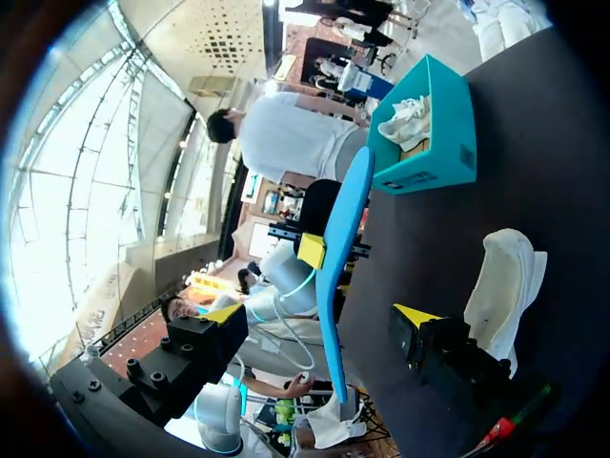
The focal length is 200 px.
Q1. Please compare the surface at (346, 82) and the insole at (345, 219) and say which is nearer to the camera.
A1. insole at (345, 219)

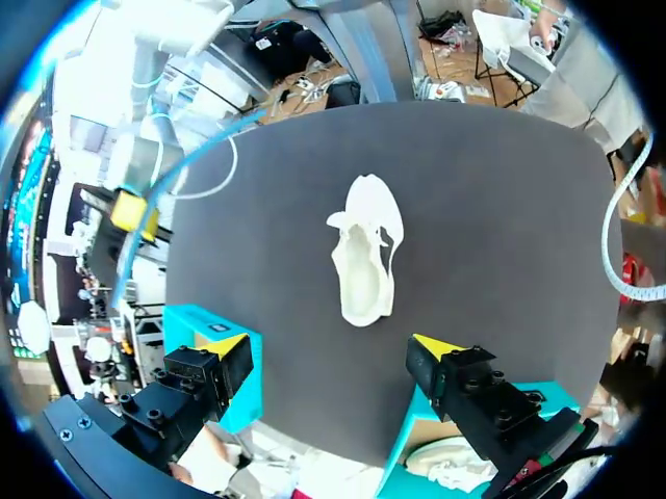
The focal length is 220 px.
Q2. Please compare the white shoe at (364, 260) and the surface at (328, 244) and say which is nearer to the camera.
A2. white shoe at (364, 260)

